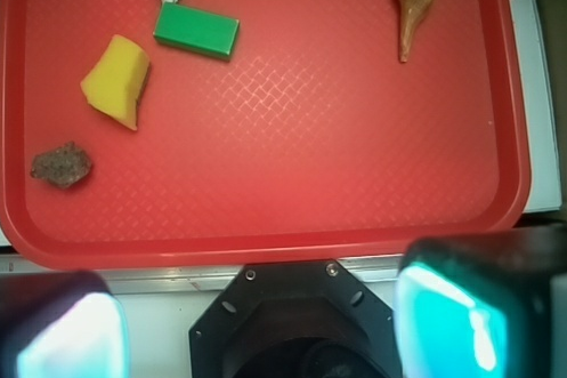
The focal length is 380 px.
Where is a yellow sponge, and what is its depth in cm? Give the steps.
Pixel: (118, 82)
Endpoints: (104, 114), (142, 47)
Span in pixels = √((142 − 104)² + (114 − 47)²) = 77 px
Real span ≈ 5.6 cm
Distance = focal length × real span ÷ span in pixels = 380 × 5.6 ÷ 77 = 27.6 cm
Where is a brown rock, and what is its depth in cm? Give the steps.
Pixel: (62, 165)
Endpoints: (35, 178), (88, 156)
Span in pixels = √((88 − 35)² + (178 − 156)²) = 57 px
Real span ≈ 4.4 cm
Distance = focal length × real span ÷ span in pixels = 380 × 4.4 ÷ 57 = 29.3 cm
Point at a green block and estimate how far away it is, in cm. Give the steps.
Pixel: (197, 32)
Endpoints: (158, 20), (235, 41)
Span in pixels = √((235 − 158)² + (41 − 20)²) = 80 px
Real span ≈ 6.2 cm
Distance = focal length × real span ÷ span in pixels = 380 × 6.2 ÷ 80 = 29.4 cm
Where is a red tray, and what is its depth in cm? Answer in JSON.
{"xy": [261, 226], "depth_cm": 29.0}
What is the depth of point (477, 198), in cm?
29.6
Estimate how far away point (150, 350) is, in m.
0.283
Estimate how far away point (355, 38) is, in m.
0.303
